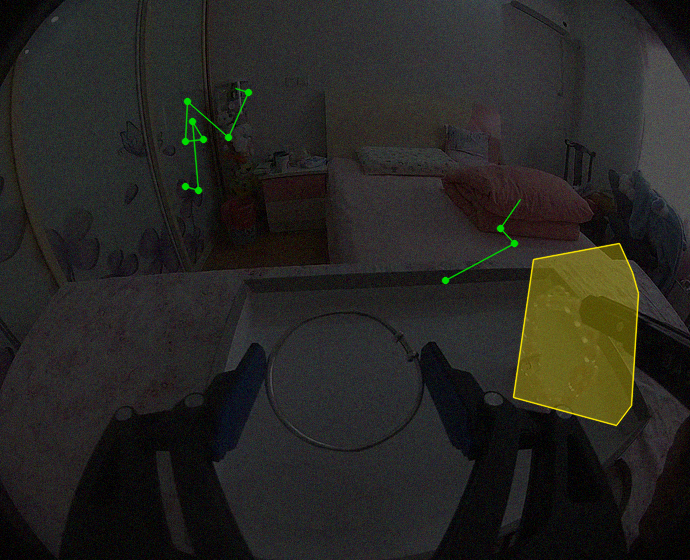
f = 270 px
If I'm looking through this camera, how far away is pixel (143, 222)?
0.98 m
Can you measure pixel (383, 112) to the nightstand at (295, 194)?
0.91 m
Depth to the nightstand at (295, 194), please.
1.72 m
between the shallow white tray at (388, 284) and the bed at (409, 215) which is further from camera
The bed
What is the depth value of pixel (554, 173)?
2.05 m
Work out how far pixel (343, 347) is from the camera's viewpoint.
0.20 m
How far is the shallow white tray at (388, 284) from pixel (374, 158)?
1.54 m
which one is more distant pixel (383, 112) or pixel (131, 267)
Pixel (383, 112)
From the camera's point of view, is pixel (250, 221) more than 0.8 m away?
Yep
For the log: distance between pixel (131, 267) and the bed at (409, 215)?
1.27 m
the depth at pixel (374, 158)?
1.55 m
